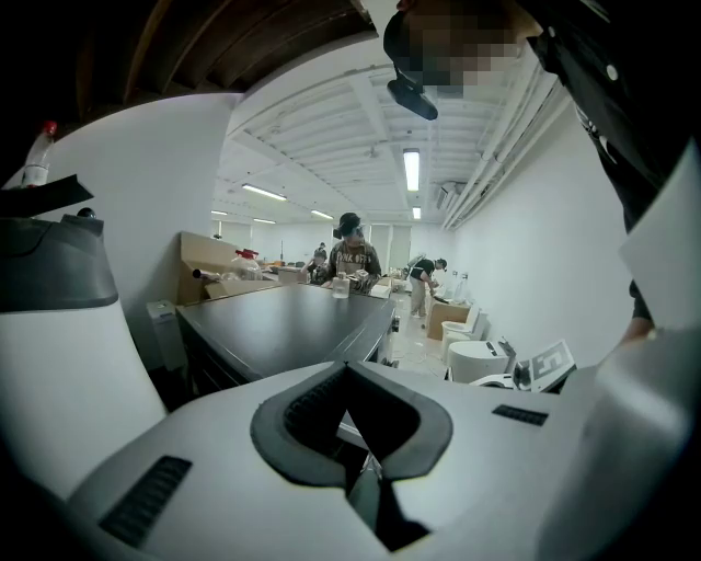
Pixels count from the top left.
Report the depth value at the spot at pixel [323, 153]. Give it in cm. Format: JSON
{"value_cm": 230.9}
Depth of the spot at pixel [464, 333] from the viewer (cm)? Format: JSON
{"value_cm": 199.5}
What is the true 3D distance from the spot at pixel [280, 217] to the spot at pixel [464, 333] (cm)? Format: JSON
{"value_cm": 501.2}
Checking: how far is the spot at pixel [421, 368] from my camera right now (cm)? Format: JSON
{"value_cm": 191.5}
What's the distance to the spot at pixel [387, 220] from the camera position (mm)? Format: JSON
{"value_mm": 4515}
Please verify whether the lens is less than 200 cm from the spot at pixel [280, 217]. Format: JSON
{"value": false}
